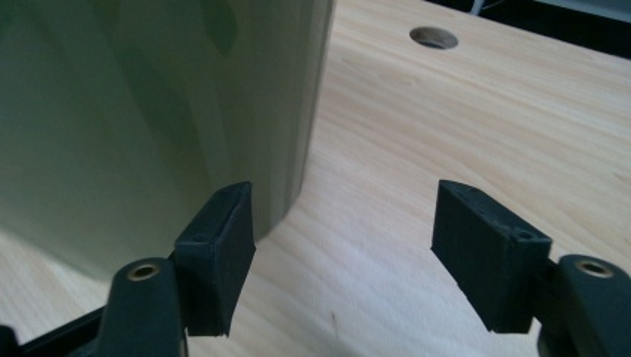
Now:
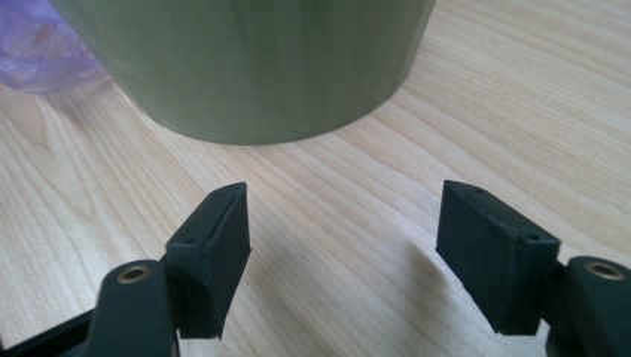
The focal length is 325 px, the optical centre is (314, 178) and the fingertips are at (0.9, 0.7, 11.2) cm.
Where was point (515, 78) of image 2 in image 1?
[374, 181]
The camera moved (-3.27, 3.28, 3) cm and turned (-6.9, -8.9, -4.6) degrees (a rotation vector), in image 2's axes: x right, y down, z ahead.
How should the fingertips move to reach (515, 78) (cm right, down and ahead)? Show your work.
Match in image 1: (374, 181)
Lens distortion: small
Without the rotation = (374, 181) rotated by (6.9, 8.9, 4.6) degrees = (430, 148)
Shift in x = 430 - 515 = -85 px
Pixels from centre = 430 - 314 = 116 px
Depth = (focal length · move right - pixels from centre · move ahead) / shift = (325 · (-3.27) - 116 · 3) / (-85) = (-1062.75 - 348) / (-85) = -1410.75 / (-85) = 16.6 cm
Right of the camera ≈ 10.4 cm
Down from the camera ≈ -5.2 cm
Offset = (right, down, depth) - fingertips = (10.4, -5.2, 16.6) - (0.9, 0.7, 11.2) = (9.5, -5.9, 5.4) cm
Would the fingertips close on that exact spot? no
